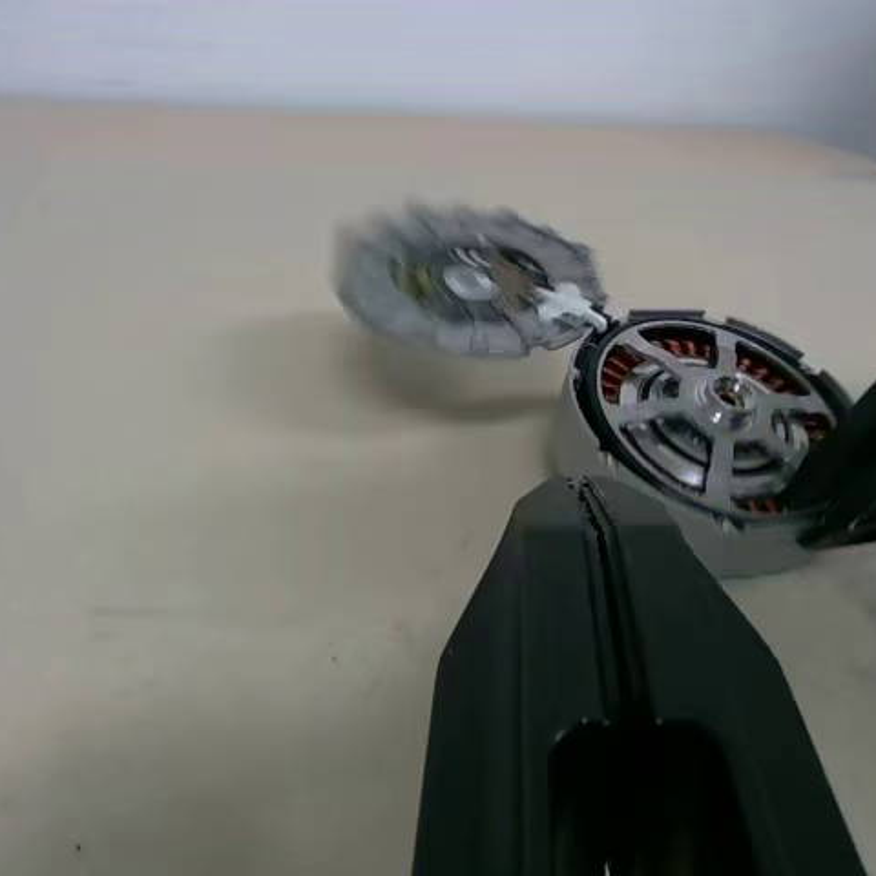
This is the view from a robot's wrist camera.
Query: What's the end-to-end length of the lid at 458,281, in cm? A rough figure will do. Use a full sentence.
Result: The maximum extent of the lid at 458,281 is roughly 9 cm.
